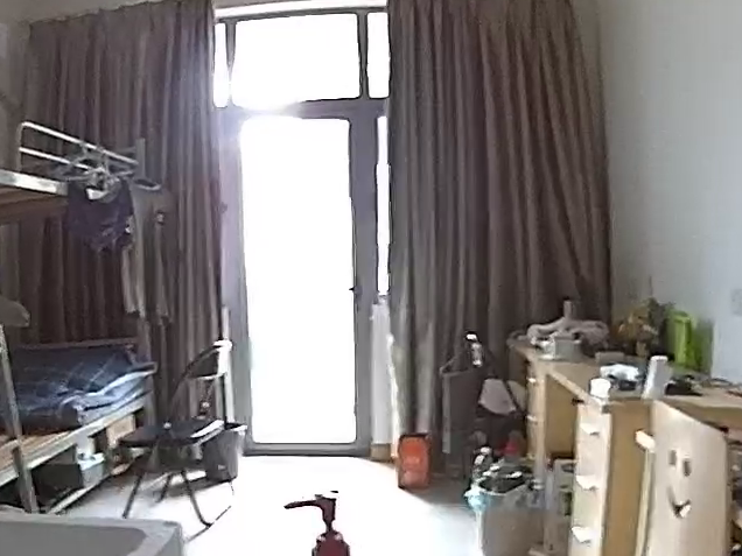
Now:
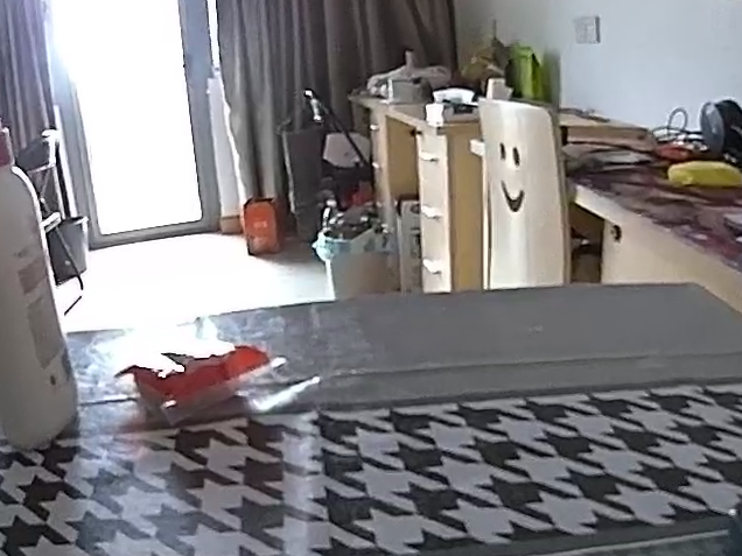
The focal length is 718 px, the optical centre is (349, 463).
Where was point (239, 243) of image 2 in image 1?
[390, 473]
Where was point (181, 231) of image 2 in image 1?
[333, 451]
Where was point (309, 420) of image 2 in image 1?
out of view
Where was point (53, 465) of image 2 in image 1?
out of view
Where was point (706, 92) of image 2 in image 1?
out of view
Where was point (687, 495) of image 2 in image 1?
out of view
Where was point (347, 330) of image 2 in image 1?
out of view
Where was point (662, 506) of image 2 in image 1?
out of view
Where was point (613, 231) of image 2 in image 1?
out of view
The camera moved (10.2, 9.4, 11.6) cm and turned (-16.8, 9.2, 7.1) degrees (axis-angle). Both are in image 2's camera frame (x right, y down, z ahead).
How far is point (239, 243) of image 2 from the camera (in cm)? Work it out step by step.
Same point in image 1: (390, 473)
Lens distortion: too large to triangulate
Estimated depth ≈ 346.5 cm
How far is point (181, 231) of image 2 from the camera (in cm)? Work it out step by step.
Same point in image 1: (333, 451)
Lens distortion: too large to triangulate
Estimated depth ≈ 372.3 cm
